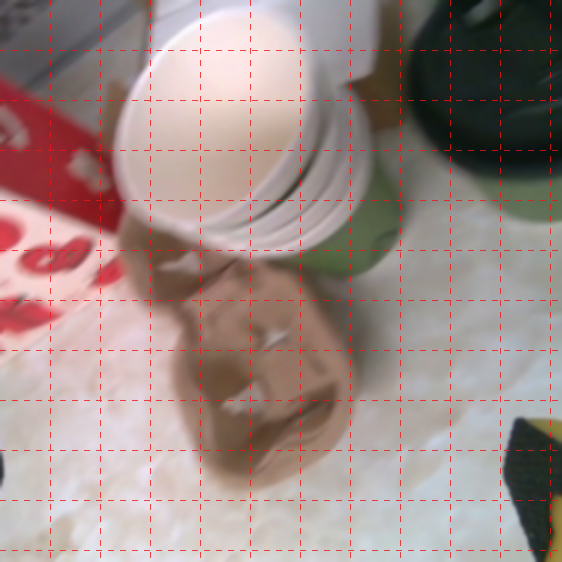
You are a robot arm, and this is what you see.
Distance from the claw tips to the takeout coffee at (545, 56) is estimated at 15.7 centimeters.
